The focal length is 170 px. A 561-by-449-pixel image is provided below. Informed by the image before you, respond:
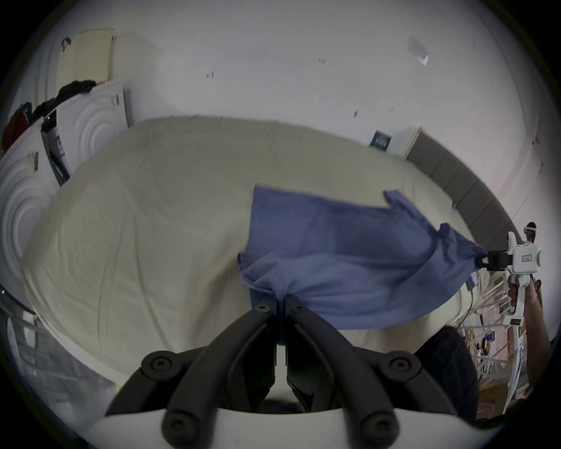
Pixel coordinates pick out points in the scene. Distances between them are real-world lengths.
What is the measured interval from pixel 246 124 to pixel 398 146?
1253mm

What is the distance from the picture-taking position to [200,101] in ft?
2.555

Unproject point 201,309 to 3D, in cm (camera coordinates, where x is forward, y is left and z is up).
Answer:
(19.8, 11.1, -11.8)

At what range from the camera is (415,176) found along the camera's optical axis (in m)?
0.803

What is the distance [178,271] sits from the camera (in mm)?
223

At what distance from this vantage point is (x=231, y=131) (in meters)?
0.637

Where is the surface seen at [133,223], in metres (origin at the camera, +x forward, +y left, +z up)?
(0.251, 0.298, 0.004)

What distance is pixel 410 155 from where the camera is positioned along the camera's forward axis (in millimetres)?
1037

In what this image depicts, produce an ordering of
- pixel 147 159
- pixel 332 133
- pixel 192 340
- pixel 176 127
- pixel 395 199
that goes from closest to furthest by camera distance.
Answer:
pixel 192 340 < pixel 147 159 < pixel 395 199 < pixel 176 127 < pixel 332 133

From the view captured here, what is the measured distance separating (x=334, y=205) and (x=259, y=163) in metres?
0.252

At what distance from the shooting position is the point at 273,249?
0.932 ft

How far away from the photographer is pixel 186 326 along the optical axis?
0.177 meters

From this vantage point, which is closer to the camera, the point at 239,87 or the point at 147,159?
the point at 147,159

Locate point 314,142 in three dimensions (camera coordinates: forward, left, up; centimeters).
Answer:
(73.5, -16.3, 40.1)

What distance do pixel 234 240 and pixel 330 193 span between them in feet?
0.955

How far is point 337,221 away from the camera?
35.7cm

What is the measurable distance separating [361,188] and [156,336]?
631mm

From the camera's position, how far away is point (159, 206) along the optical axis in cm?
29.2

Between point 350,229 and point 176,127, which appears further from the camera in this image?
point 176,127

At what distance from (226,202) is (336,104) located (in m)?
1.045

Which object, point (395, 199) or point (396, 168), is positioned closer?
point (395, 199)

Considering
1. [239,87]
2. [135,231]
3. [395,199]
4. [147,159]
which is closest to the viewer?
[135,231]

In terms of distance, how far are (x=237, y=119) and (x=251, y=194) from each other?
2.293 ft
